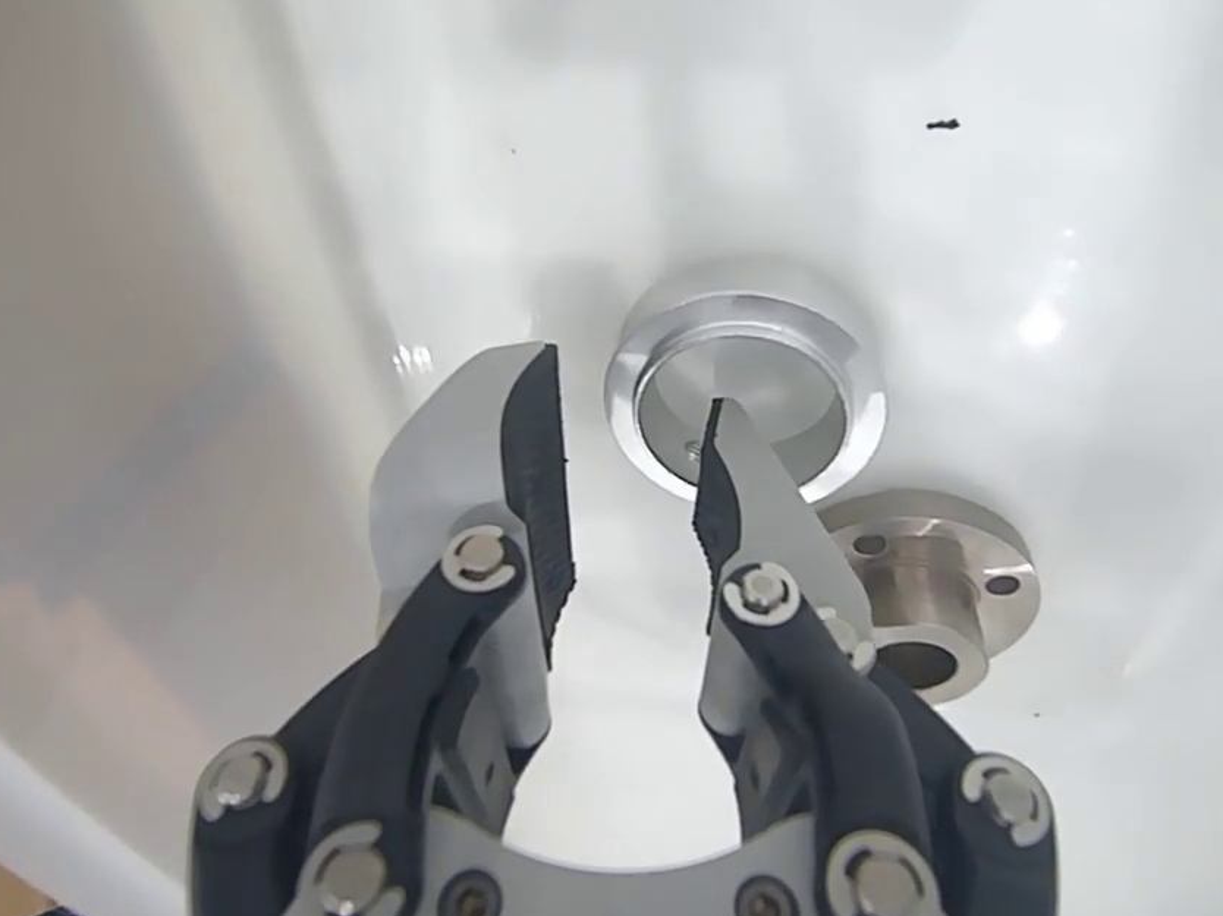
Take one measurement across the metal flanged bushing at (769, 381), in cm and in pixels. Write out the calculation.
Actual size ~ 4.9 cm
Edges: (604, 381), (880, 381)
Size in the image = 880 - 604 = 276 px
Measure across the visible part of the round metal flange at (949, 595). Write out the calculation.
Actual size ~ 4.1 cm
Edges: (906, 490), (983, 678)
Size in the image = sqrt((983 - 906)**2 + (678 - 490)**2) = 203 px
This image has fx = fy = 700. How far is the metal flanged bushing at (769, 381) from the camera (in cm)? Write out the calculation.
Depth = focal length * actual size / size in the image = 700 * 4.9 / 276 = 12.4 cm
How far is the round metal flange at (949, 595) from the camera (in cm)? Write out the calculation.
Depth = focal length * actual size / size in the image = 700 * 4.1 / 203 = 14.1 cm
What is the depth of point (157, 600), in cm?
12.4
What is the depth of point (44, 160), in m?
0.10
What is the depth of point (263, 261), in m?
0.14
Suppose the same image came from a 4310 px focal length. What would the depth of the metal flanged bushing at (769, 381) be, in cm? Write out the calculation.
Depth = focal length * actual size / size in the image = 4310 * 4.9 / 276 = 76.5 cm
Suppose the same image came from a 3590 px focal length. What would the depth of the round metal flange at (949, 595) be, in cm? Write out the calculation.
Depth = focal length * actual size / size in the image = 3590 * 4.1 / 203 = 72.5 cm
